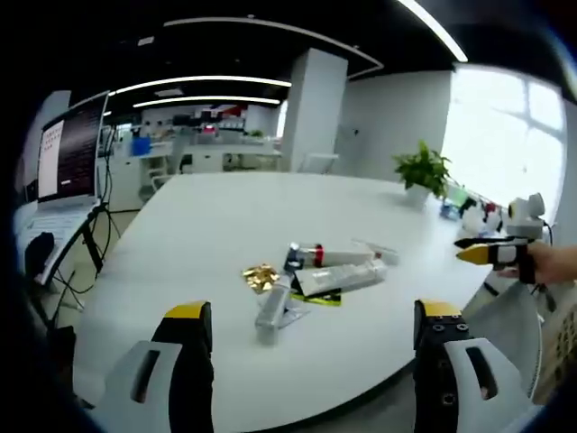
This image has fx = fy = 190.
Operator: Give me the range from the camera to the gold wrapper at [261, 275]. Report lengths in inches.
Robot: 13.6 inches.
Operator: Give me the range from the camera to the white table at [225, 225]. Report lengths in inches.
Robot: 19.5 inches.
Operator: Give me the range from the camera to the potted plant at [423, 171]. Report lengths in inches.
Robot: 34.9 inches.
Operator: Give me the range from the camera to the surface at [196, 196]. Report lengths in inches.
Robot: 26.3 inches.
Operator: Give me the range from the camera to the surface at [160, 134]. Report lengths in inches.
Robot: 148.3 inches.
